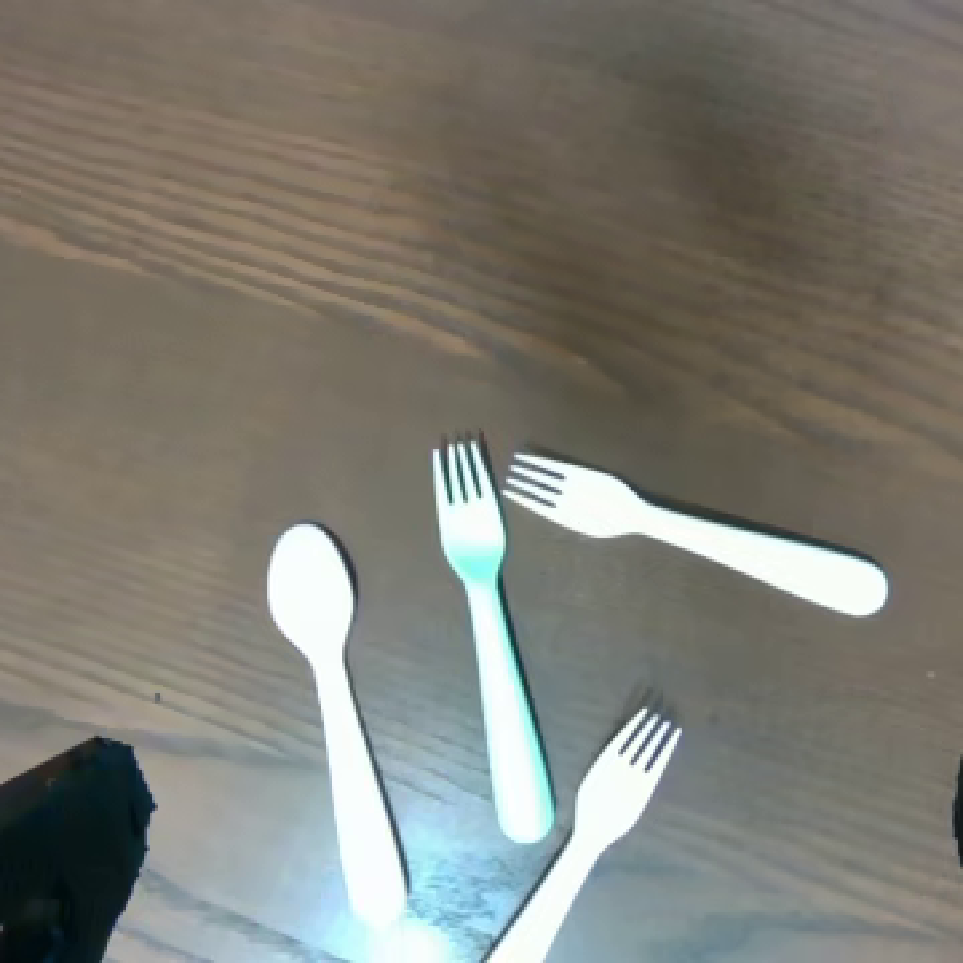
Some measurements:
If something were placed exactly halfway between the spoon at (311, 597) and the white fork at (563, 490), would it appear to the left of the spoon at (311, 597)? no
Split the photo with one vertical cut so the spoon at (311, 597) and the white fork at (563, 490) land in different parts: is the spoon at (311, 597) in the left or right part? left
In OpenGL-style texture coordinates with v = 0 at the bottom of the image, which has the smaller v, the handle at (514, 739) or the white fork at (563, 490)? the handle
